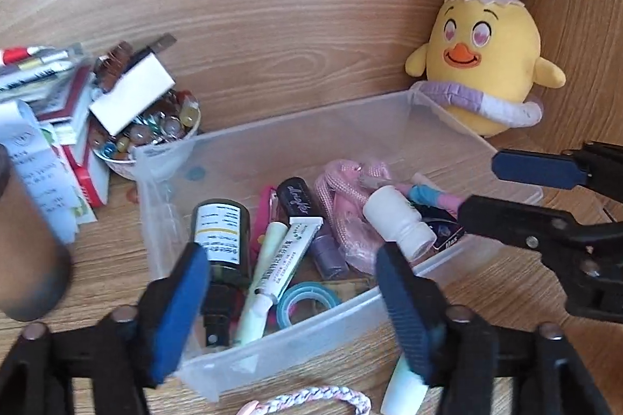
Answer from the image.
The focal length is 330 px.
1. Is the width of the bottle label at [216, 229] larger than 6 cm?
nope
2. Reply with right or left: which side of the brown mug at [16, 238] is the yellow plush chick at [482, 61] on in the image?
right
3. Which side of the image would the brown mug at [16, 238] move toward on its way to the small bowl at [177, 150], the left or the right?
right
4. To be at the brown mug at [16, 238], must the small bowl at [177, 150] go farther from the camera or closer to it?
closer
